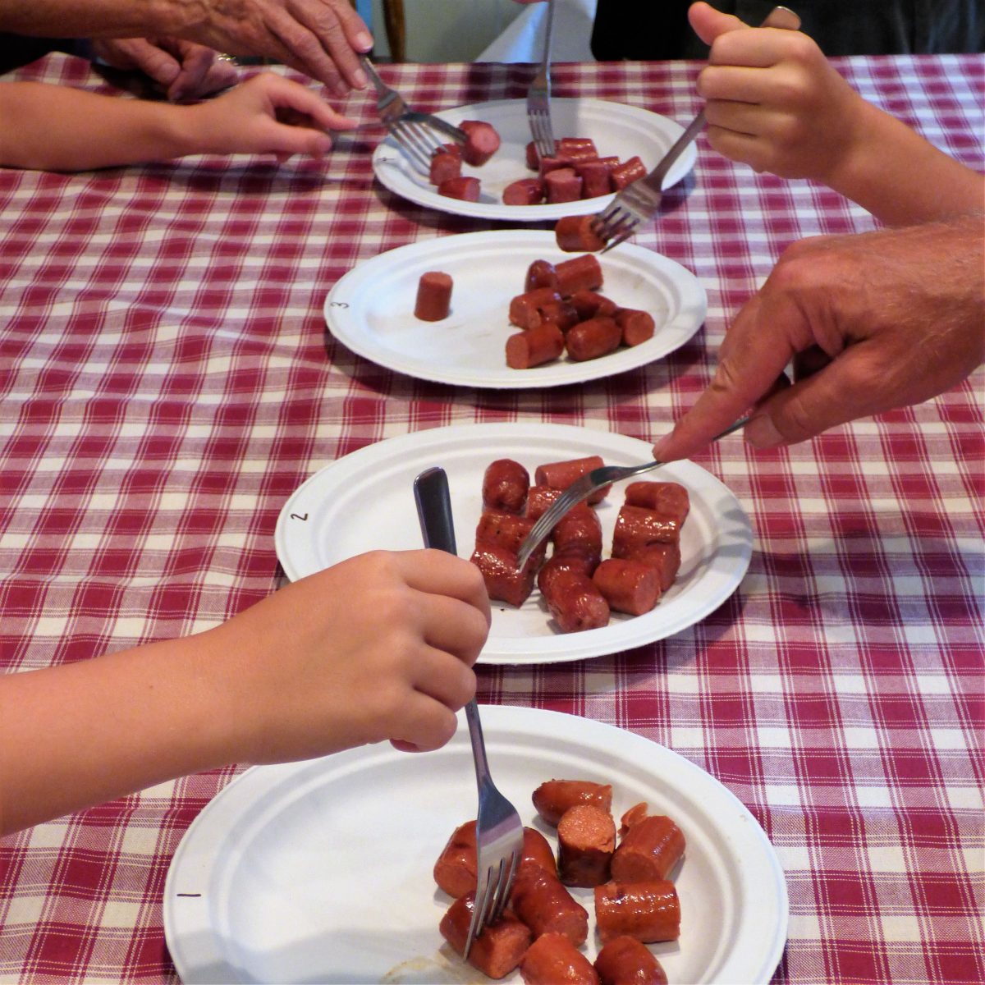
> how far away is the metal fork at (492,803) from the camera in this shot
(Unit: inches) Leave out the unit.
25.2
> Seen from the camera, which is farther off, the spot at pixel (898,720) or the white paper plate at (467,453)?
white paper plate at (467,453)
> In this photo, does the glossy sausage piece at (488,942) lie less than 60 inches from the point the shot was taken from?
Yes.
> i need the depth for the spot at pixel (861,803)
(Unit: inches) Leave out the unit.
27.3
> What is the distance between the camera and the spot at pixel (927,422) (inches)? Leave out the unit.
36.4
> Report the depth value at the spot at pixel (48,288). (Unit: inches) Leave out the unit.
42.3
